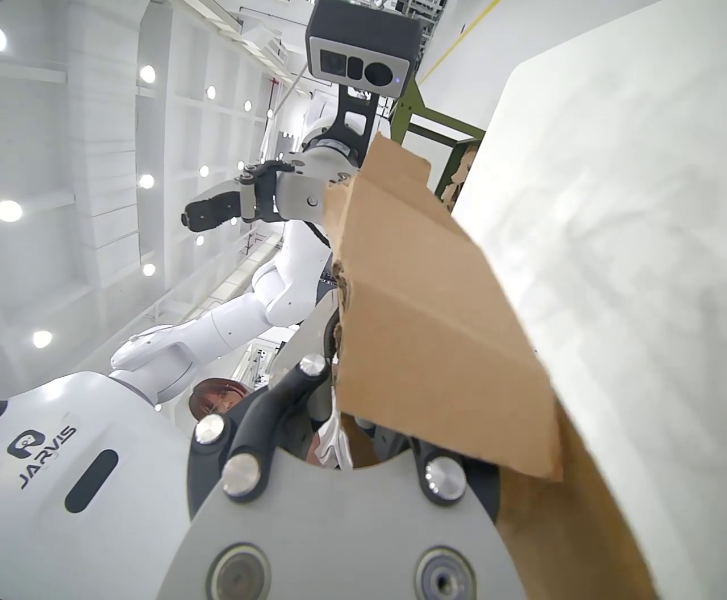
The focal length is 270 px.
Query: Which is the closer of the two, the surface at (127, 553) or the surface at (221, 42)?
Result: The surface at (127, 553) is nearer.
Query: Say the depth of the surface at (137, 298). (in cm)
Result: Roughly 413 centimetres from the viewpoint.
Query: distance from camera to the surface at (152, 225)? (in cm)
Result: The depth is 412 centimetres.
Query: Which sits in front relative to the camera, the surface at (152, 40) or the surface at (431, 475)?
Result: The surface at (431, 475) is the nearer one.
